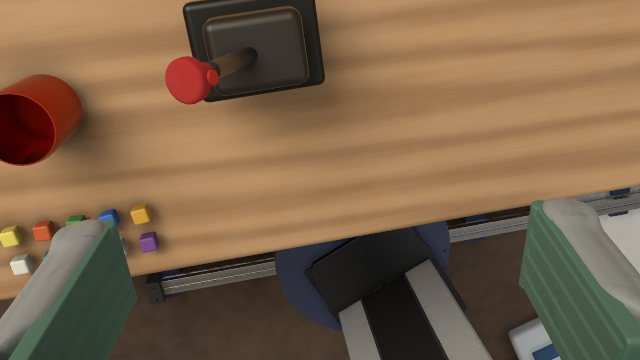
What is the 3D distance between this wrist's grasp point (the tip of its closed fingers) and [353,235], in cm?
58.5

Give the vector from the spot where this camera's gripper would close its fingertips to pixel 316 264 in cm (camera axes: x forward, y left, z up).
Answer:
(119.0, 0.9, -18.5)

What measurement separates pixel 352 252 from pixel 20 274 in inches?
31.40

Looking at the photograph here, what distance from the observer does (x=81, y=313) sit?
11.2cm

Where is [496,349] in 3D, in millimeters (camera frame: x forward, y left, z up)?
(1816, -579, -556)

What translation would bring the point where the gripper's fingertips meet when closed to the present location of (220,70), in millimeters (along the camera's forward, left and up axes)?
(314, 82, 106)

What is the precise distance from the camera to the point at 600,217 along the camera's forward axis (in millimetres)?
1675

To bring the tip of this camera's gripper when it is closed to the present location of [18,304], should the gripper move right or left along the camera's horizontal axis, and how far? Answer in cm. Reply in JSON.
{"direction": "left", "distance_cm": 5.9}

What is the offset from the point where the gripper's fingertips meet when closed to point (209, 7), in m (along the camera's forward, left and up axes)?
(0.396, 0.107, 0.183)

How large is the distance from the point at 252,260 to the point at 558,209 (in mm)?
1491

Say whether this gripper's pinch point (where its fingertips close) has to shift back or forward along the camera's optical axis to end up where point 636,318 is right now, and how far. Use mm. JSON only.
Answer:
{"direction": "back", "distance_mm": 40}

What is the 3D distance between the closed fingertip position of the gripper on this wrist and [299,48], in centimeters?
39.4

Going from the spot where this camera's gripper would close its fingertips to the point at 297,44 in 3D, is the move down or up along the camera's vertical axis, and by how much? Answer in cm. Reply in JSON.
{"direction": "up", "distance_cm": 14.0}

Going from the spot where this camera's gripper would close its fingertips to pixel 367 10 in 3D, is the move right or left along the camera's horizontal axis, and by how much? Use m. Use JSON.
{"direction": "right", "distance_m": 0.052}

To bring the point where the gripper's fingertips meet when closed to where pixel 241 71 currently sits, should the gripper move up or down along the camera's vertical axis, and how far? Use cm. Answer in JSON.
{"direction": "up", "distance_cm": 11.6}

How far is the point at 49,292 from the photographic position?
0.351 feet

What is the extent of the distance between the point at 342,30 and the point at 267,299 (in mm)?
1162

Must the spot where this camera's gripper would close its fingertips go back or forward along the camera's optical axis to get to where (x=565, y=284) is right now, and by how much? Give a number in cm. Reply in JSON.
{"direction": "back", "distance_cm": 2.3}

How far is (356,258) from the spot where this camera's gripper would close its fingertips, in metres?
1.213

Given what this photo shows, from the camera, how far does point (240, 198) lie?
678 mm
